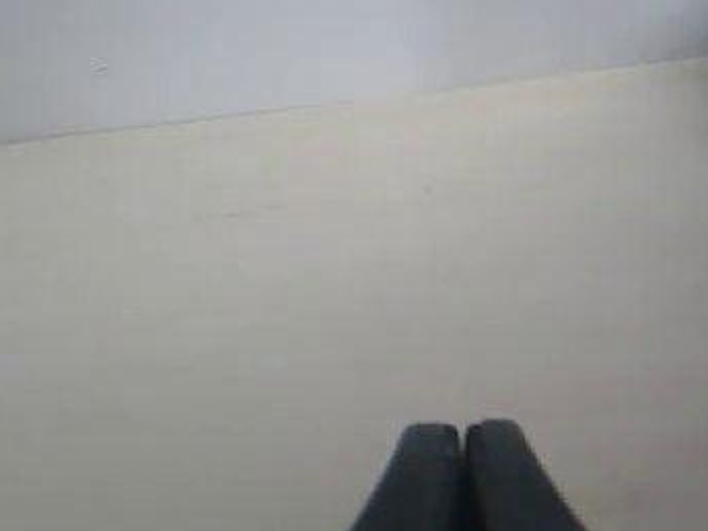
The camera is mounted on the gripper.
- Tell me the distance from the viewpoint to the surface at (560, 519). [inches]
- The estimated depth of the surface at (560, 519) from the camera is 3.6 in.
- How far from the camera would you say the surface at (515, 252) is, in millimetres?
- The camera sees the surface at (515, 252) at a depth of 507 mm.
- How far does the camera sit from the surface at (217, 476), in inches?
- The estimated depth of the surface at (217, 476) from the camera is 15.7 in.
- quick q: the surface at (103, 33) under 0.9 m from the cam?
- yes
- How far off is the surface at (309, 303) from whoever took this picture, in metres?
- The camera is separated from the surface at (309, 303) by 0.490 m.
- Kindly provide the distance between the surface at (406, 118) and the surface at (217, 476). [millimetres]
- The surface at (217, 476) lies at a distance from the surface at (406, 118) of about 320 mm.
